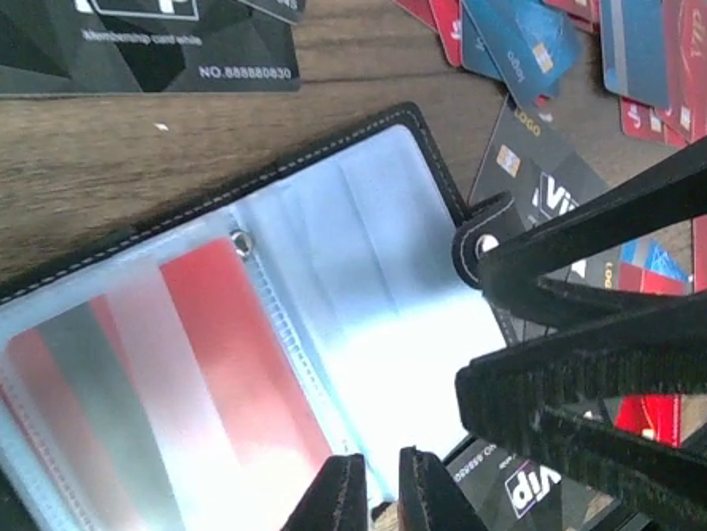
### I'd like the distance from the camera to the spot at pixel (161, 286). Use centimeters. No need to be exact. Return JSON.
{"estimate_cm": 14}

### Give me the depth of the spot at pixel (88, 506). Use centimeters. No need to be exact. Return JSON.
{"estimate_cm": 13}

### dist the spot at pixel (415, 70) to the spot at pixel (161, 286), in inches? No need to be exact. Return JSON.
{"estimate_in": 4}

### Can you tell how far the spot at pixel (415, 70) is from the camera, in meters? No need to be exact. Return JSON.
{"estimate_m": 0.21}

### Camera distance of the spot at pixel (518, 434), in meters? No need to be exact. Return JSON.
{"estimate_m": 0.11}

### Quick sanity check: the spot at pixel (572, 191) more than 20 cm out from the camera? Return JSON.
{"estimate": true}

